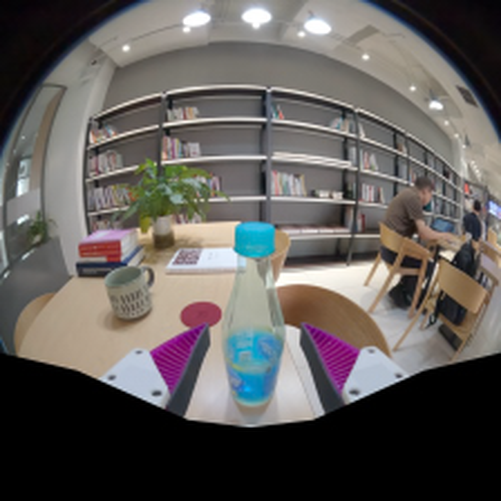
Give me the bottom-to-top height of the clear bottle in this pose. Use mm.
228 millimeters.

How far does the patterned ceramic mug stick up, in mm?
88 millimeters.

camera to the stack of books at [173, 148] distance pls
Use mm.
1688 millimeters.

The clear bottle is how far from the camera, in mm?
153 millimeters.

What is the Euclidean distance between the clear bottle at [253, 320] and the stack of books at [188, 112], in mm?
2190 millimeters.

